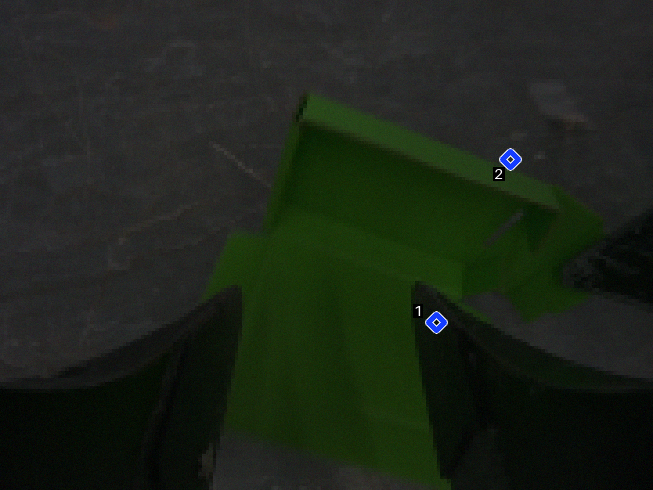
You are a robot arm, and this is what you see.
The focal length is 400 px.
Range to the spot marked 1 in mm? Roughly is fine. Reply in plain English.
I'd say 122 mm.
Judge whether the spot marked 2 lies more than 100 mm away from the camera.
yes
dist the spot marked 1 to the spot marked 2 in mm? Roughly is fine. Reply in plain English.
239 mm
